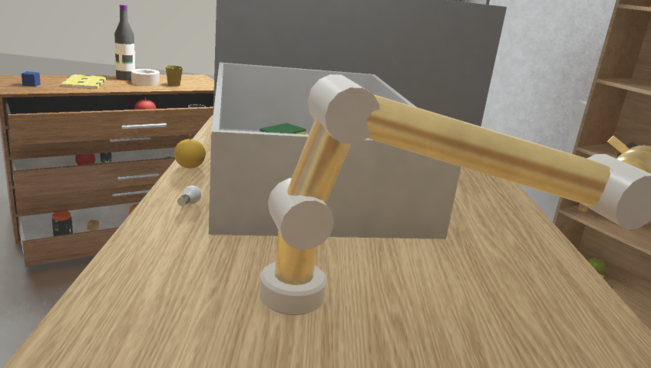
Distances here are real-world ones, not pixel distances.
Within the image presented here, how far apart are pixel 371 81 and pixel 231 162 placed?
68.0 centimetres

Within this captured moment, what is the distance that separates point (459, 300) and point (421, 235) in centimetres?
18.5

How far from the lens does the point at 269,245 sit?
2.745 feet

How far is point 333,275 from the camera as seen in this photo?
774mm

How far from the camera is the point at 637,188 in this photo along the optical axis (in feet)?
1.903

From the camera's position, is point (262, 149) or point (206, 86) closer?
point (262, 149)

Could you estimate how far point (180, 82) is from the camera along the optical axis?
2.260m

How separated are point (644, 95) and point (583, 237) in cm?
66.3

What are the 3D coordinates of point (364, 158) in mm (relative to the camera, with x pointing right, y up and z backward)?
(61, 40, -843)

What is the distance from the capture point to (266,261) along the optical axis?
0.790m

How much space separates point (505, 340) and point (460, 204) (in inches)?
17.28

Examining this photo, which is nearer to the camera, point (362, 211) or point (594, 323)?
point (594, 323)

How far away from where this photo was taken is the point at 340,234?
34.95 inches

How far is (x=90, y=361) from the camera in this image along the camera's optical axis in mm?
562

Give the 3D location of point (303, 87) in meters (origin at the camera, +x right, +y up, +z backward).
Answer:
(-0.056, 0.248, -1.382)

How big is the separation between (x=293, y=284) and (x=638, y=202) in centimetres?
40.7

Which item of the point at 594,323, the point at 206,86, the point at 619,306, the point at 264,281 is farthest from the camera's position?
the point at 206,86

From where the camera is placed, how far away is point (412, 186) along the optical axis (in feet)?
2.872

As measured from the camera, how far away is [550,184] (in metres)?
0.605

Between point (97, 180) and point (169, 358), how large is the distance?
1607 mm

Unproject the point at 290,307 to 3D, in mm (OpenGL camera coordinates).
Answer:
(-43, -153, -666)

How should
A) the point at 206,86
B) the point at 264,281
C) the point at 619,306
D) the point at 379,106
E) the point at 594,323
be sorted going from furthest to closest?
the point at 206,86
the point at 619,306
the point at 594,323
the point at 264,281
the point at 379,106
